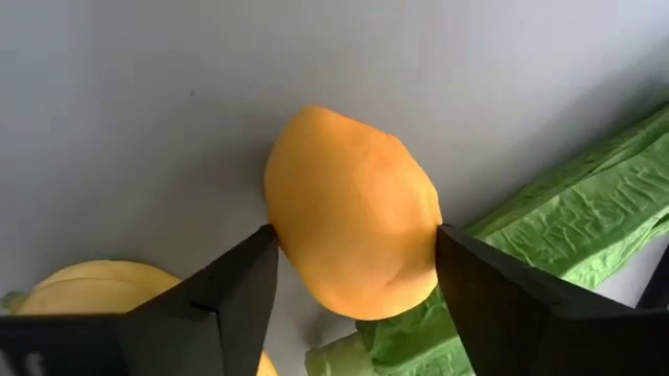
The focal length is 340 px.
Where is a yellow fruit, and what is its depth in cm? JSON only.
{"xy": [351, 192], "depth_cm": 8.8}
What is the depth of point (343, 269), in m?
0.090
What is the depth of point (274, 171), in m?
0.103
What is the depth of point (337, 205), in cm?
8.9
